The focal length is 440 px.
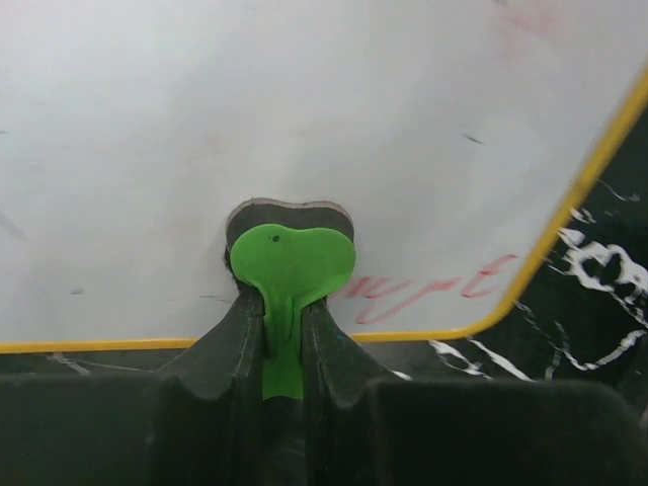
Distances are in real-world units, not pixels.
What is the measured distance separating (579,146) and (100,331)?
0.171 m

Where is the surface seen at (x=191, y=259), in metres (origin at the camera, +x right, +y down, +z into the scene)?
(-0.044, 0.005, 0.141)

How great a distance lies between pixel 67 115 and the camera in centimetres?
10.7

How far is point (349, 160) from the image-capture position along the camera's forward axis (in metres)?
0.129

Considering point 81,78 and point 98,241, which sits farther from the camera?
point 98,241

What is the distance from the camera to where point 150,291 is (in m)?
0.147

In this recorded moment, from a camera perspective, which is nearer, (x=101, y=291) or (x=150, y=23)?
(x=150, y=23)

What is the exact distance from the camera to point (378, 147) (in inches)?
5.05

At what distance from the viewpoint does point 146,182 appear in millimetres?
122

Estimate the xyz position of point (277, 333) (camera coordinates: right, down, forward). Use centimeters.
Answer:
(-1.4, 2.7, 12.8)

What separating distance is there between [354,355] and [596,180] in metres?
0.184

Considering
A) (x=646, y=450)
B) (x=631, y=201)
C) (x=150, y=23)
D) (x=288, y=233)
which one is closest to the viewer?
(x=646, y=450)

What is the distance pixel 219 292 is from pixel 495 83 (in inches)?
4.20

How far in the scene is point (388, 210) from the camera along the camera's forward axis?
14.1 cm

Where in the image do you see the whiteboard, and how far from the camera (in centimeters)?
(120, 122), 11.1 centimeters

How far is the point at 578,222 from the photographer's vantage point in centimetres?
21.2

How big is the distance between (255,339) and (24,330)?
106 mm

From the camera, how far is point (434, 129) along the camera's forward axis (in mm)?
127
